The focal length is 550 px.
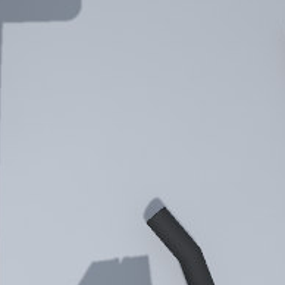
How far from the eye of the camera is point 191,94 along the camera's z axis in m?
0.16

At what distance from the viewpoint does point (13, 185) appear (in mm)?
133

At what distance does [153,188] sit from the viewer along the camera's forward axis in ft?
0.47

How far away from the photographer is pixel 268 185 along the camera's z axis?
15.6cm
